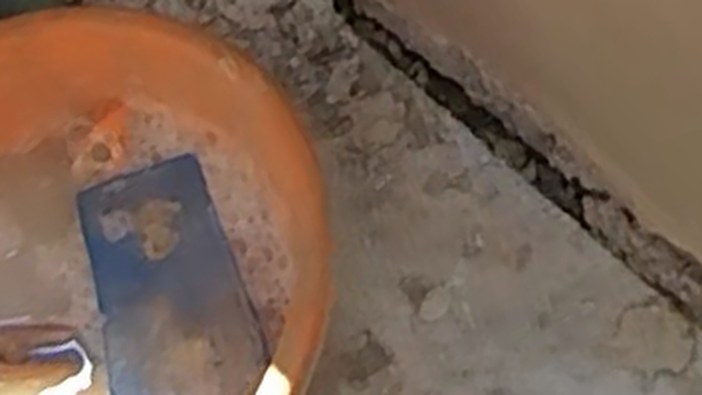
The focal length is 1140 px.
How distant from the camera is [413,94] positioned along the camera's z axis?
70.7 cm

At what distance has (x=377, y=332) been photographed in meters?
0.670

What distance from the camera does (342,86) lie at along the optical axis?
71.2cm

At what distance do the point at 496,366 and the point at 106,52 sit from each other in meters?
0.274

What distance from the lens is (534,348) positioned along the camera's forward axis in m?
0.643

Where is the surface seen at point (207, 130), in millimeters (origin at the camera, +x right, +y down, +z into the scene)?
(-76, -36, 601)

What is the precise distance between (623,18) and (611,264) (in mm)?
211

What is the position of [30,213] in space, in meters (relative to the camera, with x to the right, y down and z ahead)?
(-0.169, 0.008, 0.608)

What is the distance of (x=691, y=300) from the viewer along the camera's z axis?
619 millimetres

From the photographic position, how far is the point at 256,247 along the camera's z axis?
583 millimetres

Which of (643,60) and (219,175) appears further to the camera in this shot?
(219,175)

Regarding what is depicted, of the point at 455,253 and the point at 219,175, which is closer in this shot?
the point at 219,175

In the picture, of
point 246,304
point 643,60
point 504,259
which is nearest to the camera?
point 643,60

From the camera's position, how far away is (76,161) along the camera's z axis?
0.611 m

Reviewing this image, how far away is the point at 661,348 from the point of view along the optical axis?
630 mm

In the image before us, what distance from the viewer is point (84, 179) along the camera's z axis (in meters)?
0.608

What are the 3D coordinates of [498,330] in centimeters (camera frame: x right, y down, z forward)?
(8.4, 7.5, 65.1)

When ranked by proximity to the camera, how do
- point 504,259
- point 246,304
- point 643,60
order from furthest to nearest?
point 504,259 > point 246,304 > point 643,60

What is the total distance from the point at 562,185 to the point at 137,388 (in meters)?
0.273

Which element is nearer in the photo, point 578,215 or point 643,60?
point 643,60

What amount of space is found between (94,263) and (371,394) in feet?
0.583

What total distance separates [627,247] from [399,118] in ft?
0.526

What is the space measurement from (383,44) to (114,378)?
280 mm
